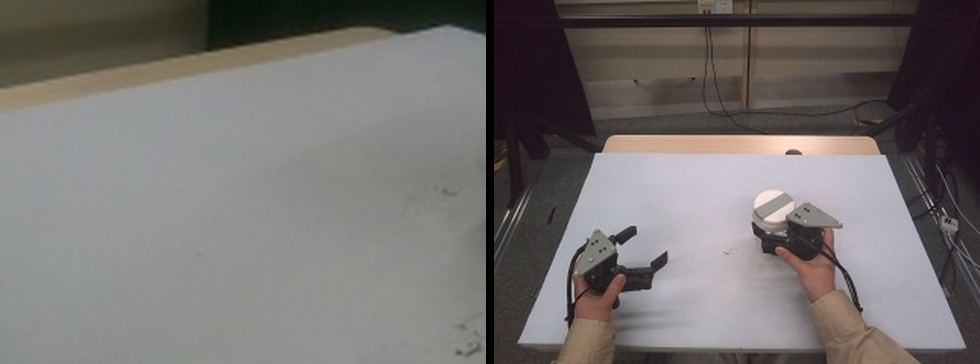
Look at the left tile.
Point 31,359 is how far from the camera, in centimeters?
22

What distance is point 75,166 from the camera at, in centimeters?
35

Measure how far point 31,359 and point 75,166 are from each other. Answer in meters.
0.15

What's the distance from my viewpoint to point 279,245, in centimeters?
30

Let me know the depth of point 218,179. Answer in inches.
14

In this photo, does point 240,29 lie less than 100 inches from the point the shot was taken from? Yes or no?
yes

